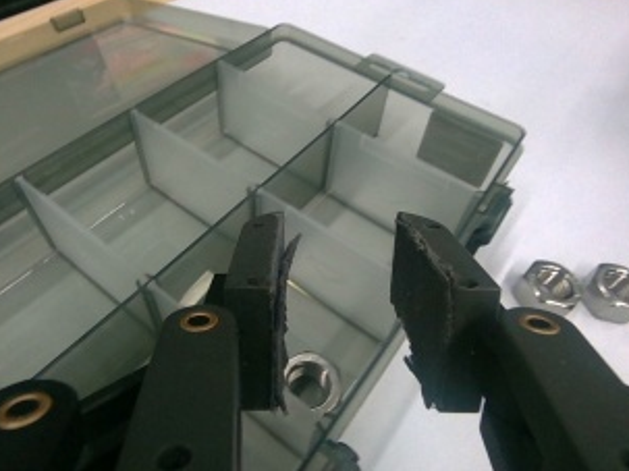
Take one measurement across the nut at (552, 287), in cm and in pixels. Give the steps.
True size: about 2.3 cm
Opposite edges: (519, 280), (580, 293)
Size in the image = sqrt((580 - 519)^2 + (293 - 280)^2) = 62 px
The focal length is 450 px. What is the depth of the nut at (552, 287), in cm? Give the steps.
Distance = focal length * true size / size in the image = 450 * 2.3 / 62 = 16.7 cm
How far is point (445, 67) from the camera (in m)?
0.294
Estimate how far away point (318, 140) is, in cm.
17.4
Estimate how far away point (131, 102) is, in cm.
24.4
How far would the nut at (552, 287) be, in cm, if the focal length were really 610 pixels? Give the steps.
Distance = focal length * true size / size in the image = 610 * 2.3 / 62 = 22.6 cm
